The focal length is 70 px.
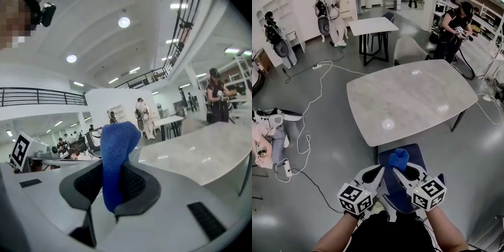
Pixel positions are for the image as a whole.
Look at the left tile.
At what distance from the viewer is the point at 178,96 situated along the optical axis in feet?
18.03

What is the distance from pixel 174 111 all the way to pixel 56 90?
27.930ft

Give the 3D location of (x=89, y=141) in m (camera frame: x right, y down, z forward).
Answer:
(-1.821, 0.811, 3.354)

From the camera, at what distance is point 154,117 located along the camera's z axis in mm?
3568

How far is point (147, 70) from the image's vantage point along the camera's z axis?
23.146 feet

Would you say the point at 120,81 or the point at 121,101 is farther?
the point at 120,81

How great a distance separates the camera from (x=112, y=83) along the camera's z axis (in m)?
7.94

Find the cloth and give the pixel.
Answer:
(117, 143)

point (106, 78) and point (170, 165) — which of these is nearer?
point (170, 165)

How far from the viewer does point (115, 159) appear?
0.285 ft

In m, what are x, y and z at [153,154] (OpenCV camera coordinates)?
(0.267, 0.275, 0.704)

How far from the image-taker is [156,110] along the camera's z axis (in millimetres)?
3709

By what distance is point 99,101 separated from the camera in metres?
4.30

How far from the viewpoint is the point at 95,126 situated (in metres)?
4.51

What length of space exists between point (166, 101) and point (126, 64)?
4984 mm

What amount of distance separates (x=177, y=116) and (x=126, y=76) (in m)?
8.02

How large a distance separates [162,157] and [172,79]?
551.9 cm

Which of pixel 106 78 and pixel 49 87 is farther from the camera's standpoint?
pixel 106 78
